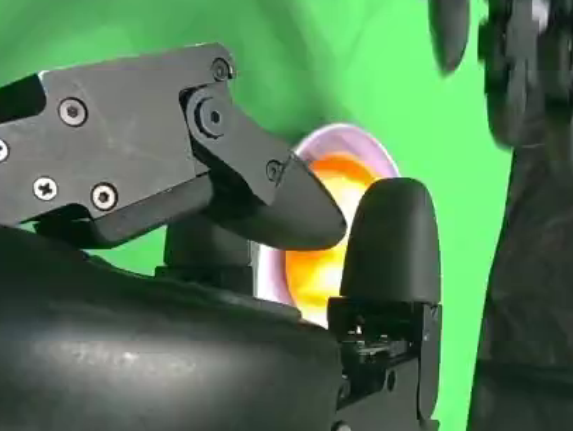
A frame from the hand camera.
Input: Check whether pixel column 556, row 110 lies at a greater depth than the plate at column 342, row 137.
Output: No
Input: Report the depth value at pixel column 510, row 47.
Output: ~241 millimeters
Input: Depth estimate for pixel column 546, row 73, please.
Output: ~239 millimeters
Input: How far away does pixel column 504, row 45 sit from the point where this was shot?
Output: ~241 millimeters
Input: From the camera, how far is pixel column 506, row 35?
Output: ~240 millimeters
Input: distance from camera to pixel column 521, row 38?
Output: ~240 millimeters
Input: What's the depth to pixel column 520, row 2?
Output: ~235 millimeters
